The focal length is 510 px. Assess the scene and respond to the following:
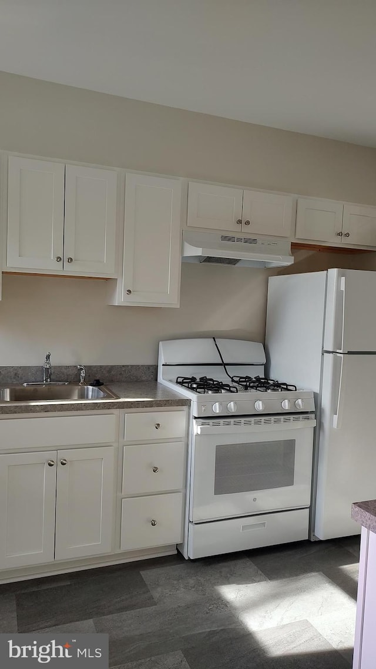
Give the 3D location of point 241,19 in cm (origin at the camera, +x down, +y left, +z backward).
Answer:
(-135, -23, -217)

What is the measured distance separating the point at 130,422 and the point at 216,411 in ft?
1.52

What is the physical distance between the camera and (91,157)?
3.00 metres

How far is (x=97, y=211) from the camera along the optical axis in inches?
111

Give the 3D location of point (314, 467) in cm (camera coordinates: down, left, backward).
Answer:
(81, -77, -311)

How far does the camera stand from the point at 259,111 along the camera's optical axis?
10.5 ft

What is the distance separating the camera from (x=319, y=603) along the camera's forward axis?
2.45 meters

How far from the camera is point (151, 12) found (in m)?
2.15

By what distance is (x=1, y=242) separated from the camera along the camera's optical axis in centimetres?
263

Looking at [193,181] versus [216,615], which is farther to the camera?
[193,181]

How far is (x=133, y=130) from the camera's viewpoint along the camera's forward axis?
310 cm

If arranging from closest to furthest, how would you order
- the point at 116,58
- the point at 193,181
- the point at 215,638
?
the point at 215,638, the point at 116,58, the point at 193,181

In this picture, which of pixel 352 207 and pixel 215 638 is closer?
pixel 215 638

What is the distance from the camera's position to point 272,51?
2.43 m

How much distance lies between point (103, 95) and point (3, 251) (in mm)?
1148

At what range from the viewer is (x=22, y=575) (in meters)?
2.54

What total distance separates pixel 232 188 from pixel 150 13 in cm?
123

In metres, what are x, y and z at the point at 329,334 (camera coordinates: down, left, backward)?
(0.00, -0.83, -2.99)

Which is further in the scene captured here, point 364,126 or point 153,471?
point 364,126

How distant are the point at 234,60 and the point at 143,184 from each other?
0.80 metres

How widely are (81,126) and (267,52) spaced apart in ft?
3.75

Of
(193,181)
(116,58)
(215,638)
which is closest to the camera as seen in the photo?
(215,638)

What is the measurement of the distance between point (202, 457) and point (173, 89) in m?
2.09
